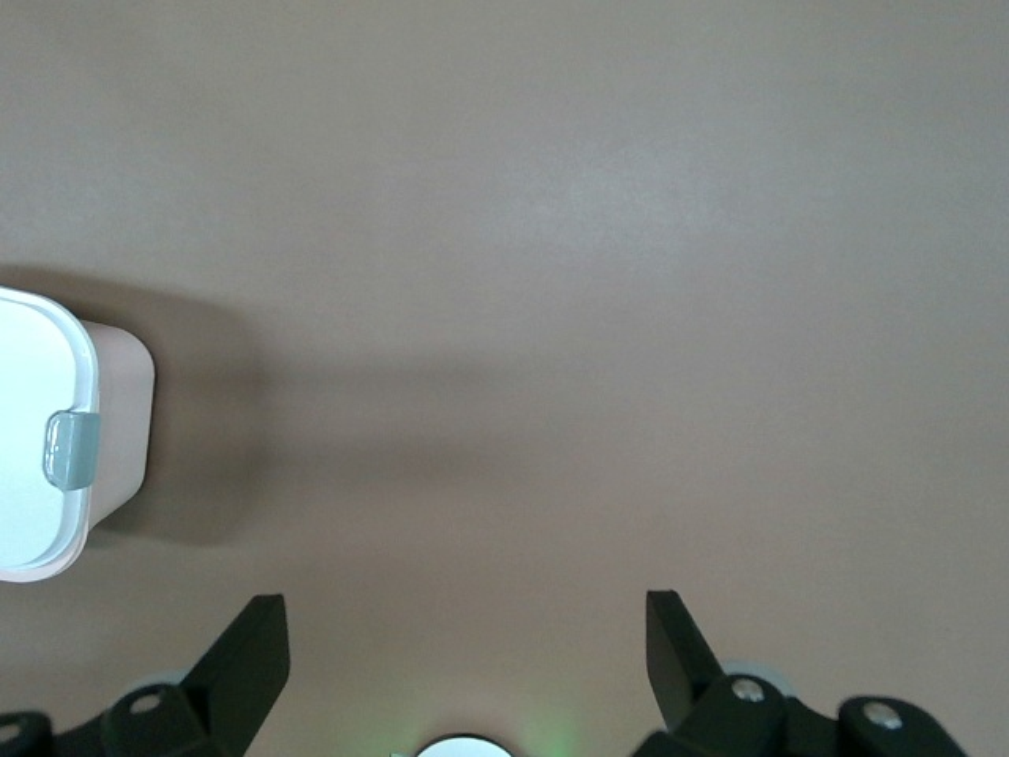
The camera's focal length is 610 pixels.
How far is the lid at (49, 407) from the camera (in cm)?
53.7
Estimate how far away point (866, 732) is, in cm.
9.2
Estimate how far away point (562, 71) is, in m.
0.582
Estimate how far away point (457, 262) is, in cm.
61.7
